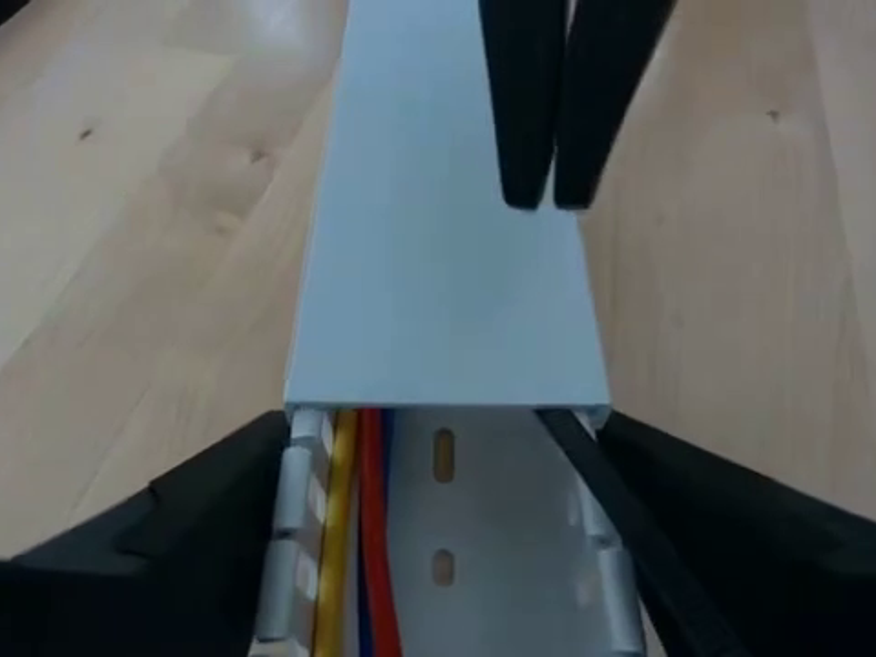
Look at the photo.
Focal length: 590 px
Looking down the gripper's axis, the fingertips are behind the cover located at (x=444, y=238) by 0.010 m.
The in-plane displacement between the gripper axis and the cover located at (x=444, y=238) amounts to 0.001 m left and 0.035 m up.
